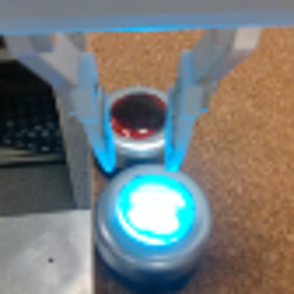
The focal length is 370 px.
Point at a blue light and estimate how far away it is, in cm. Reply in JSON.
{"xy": [155, 208], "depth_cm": 20.3}
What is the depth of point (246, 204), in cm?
25.9
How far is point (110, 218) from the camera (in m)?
0.201
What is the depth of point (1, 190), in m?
1.844
